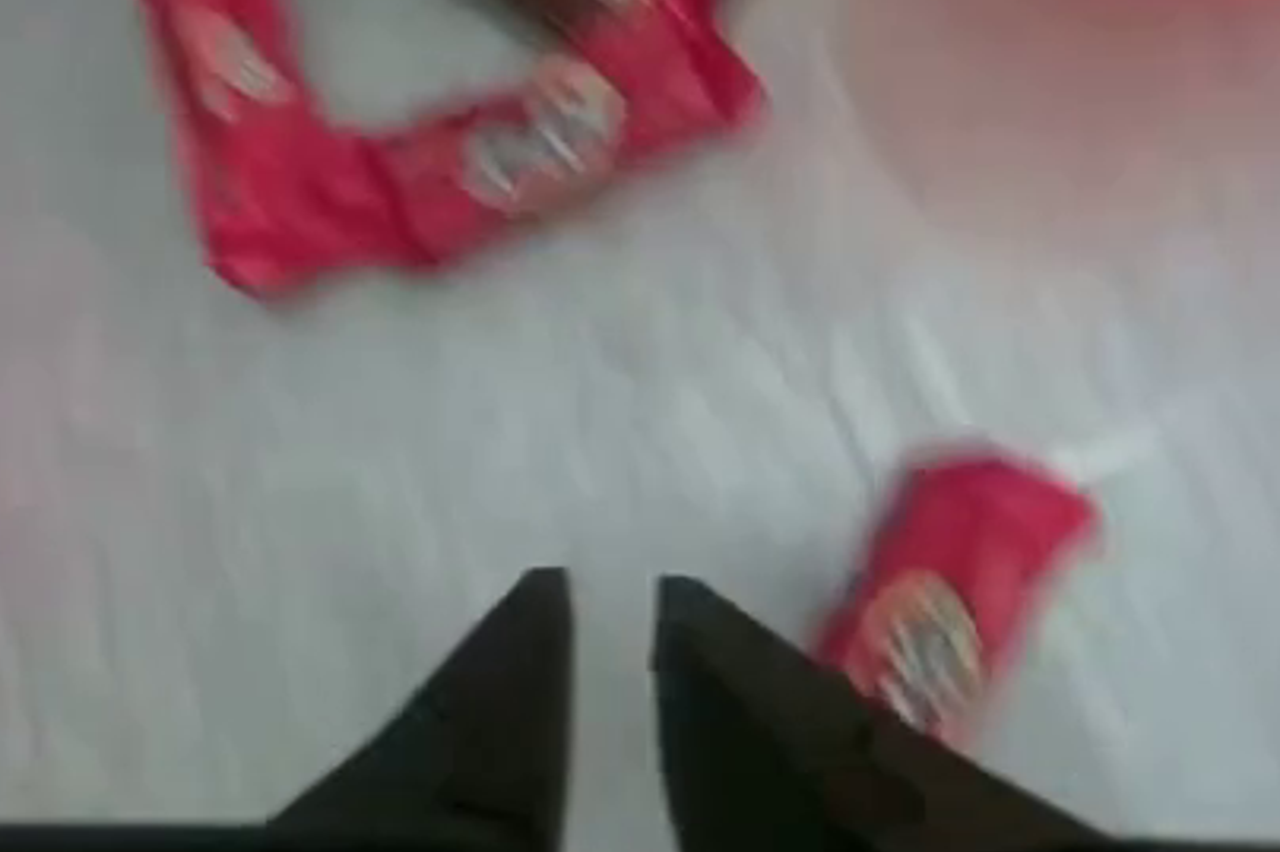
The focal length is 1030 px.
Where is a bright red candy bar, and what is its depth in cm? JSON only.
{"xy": [986, 521], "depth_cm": 18.1}
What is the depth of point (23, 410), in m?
0.244
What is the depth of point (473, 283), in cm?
22.3
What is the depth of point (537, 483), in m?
0.213
